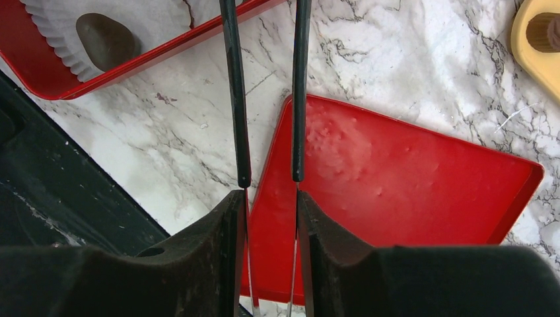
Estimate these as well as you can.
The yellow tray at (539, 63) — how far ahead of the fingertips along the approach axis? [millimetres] 120 millimetres
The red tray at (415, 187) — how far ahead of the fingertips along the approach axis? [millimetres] 65 millimetres
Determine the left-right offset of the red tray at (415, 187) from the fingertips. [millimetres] 126 millimetres to the right
